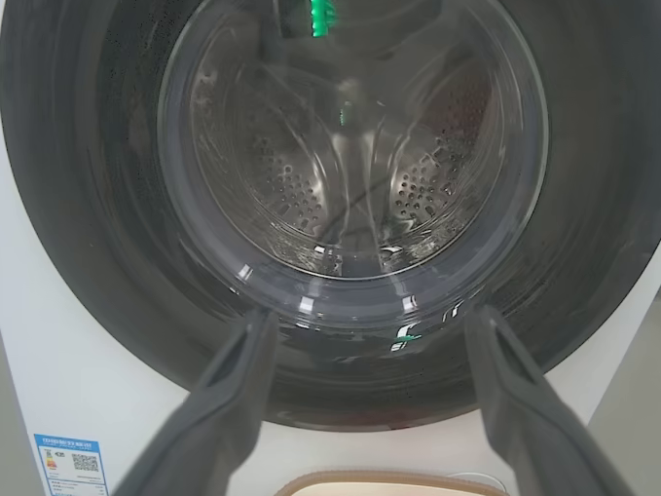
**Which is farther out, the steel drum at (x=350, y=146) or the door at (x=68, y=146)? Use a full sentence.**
For the steel drum at (x=350, y=146) versus the door at (x=68, y=146), the deeper object is the steel drum.

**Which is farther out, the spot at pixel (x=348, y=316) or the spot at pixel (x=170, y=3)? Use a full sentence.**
For the spot at pixel (x=348, y=316) versus the spot at pixel (x=170, y=3), the deeper object is the spot at pixel (x=348, y=316).

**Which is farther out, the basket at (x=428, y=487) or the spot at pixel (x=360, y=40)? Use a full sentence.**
For the basket at (x=428, y=487) versus the spot at pixel (x=360, y=40), the deeper object is the basket at (x=428, y=487).

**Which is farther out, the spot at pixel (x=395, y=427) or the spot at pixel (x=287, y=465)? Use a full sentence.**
For the spot at pixel (x=395, y=427) versus the spot at pixel (x=287, y=465), the deeper object is the spot at pixel (x=287, y=465).

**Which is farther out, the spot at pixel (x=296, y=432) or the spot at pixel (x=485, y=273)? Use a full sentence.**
For the spot at pixel (x=296, y=432) versus the spot at pixel (x=485, y=273), the deeper object is the spot at pixel (x=296, y=432).

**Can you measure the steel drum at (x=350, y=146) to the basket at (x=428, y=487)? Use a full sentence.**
A straight line from the steel drum at (x=350, y=146) to the basket at (x=428, y=487) would be 36.3 centimetres long.

